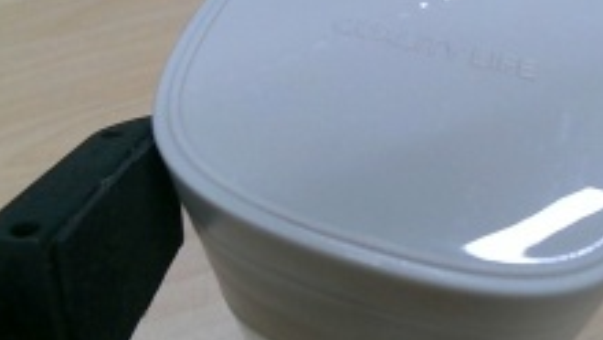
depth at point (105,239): 8cm
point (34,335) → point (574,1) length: 9cm
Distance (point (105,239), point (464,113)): 5cm
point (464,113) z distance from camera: 8cm
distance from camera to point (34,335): 7cm
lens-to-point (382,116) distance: 8cm
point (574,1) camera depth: 9cm
